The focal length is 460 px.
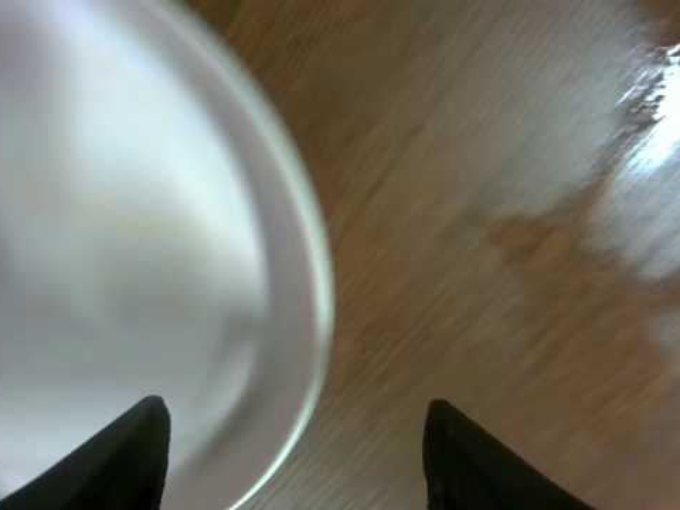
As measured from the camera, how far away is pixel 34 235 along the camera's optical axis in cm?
12.7

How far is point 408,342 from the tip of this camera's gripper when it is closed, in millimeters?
58

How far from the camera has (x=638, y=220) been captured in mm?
133

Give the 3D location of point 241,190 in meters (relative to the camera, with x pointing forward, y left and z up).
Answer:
(0.127, 0.028, 0.018)

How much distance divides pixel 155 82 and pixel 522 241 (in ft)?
0.357

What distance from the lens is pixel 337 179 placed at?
0.126m

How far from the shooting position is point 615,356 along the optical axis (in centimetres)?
14.6

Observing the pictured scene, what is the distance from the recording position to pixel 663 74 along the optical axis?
121mm

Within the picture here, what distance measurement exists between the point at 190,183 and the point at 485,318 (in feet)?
0.309

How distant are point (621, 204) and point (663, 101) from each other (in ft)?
0.088

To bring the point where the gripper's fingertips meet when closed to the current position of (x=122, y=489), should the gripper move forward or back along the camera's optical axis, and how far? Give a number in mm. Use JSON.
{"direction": "back", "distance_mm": 24}

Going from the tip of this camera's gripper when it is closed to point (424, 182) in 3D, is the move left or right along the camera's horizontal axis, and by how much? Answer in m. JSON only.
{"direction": "right", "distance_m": 0.032}

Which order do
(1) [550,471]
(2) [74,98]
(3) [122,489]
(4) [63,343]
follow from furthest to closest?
(1) [550,471]
(4) [63,343]
(2) [74,98]
(3) [122,489]

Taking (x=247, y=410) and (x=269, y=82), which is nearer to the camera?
(x=269, y=82)

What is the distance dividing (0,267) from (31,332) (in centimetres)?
2.3

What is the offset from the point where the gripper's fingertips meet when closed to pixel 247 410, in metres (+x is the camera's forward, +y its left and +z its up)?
(0.055, 0.021, -0.017)

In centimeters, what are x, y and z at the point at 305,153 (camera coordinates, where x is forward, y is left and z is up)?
(12.4, 1.0, 2.7)

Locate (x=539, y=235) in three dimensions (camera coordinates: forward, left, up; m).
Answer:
(0.133, -0.055, 0.005)

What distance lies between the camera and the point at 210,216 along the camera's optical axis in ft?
0.422

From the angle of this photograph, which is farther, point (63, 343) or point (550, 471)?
point (550, 471)

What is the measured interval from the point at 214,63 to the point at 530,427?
0.476 feet

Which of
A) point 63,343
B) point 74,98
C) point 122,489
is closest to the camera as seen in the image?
point 122,489

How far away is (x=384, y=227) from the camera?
13.1cm

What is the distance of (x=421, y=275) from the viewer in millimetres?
136

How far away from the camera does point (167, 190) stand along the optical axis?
0.126m

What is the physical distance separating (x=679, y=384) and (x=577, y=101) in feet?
0.304
